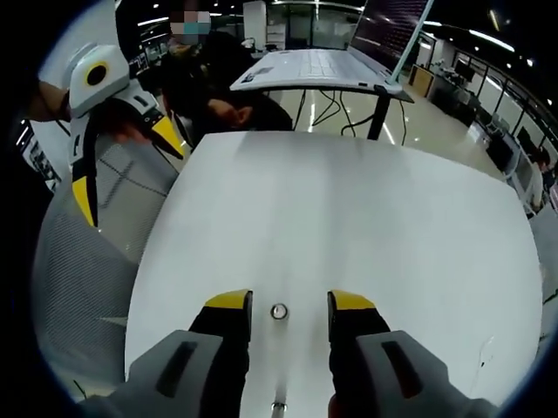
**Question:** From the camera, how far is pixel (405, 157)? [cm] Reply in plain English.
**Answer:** Relative to the camera, pixel (405, 157) sits at a depth of 32.8 cm.

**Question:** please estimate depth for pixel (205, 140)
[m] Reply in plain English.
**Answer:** Relative to the camera, pixel (205, 140) sits at a depth of 0.367 m.

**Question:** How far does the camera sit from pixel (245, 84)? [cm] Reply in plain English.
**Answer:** Looking through the camera, pixel (245, 84) is about 22.4 cm away.

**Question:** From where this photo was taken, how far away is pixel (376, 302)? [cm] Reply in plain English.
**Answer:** Looking through the camera, pixel (376, 302) is about 18.4 cm away.

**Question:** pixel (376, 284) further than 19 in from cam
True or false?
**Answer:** false

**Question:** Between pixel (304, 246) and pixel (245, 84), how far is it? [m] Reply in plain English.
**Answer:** The straight-line distance between pixel (245, 84) and pixel (304, 246) is 0.249 m.

